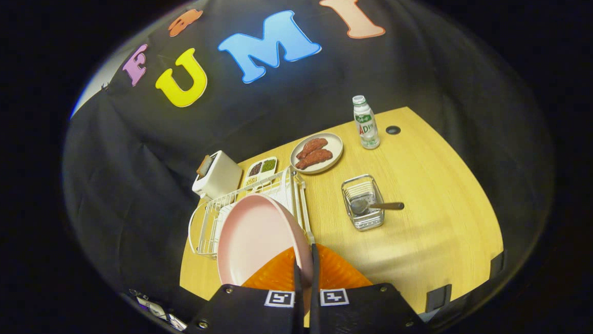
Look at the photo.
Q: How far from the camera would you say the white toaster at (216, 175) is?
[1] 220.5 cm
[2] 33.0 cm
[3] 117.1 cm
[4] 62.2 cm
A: 4
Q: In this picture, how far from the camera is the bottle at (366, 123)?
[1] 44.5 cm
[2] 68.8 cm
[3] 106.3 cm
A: 1
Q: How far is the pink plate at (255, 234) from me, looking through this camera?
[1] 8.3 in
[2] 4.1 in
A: 1
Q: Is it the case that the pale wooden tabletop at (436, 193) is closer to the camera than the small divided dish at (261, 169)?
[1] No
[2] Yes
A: 2
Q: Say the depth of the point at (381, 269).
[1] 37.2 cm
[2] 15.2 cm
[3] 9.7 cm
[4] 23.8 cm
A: 4
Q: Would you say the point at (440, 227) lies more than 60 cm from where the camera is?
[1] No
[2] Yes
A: 1
